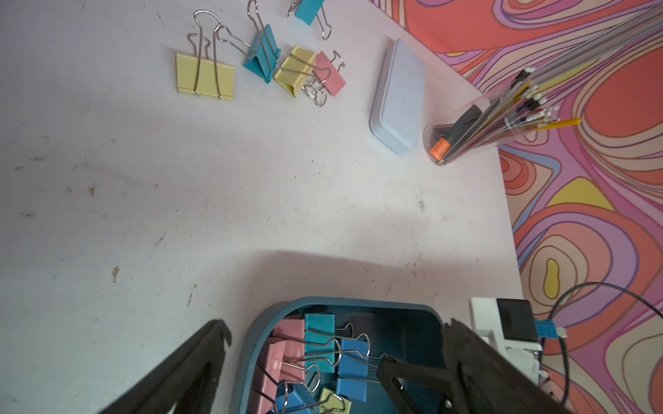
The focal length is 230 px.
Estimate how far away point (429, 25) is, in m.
0.53
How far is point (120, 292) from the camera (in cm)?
17.8
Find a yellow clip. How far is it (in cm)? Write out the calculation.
Position in the image: (291, 76)
Edge pixels: (283, 87), (310, 50)
Span in the image = √((310 − 283)² + (87 − 50)²) = 46 px
Real span ≈ 5.5 cm
Depth = focal length × real span / span in the image = 230 × 5.5 / 46 = 27.5 cm
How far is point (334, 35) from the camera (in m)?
0.37
